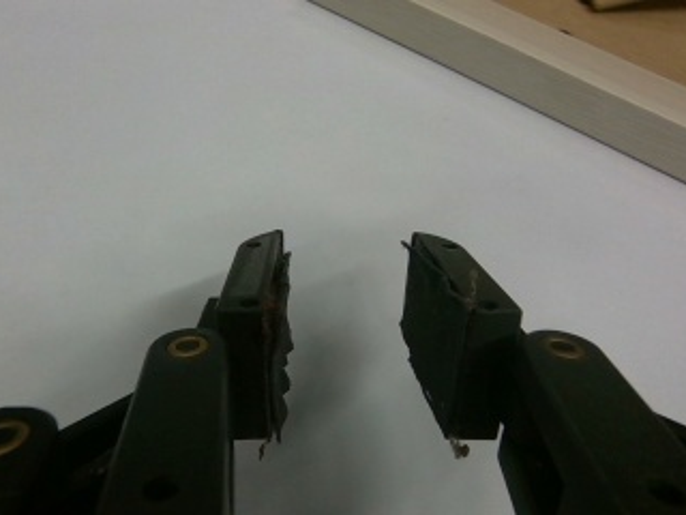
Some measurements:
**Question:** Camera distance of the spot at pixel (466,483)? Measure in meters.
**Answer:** About 0.119 m.

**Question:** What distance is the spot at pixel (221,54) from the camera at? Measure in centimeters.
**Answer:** About 18.0 cm.

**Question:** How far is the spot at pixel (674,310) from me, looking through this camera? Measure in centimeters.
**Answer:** About 15.4 cm.

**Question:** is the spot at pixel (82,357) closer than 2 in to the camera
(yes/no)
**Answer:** No.

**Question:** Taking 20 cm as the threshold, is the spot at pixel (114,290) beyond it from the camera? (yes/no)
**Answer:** No.

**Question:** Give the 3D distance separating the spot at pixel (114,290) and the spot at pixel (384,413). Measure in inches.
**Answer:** About 3.2 in.

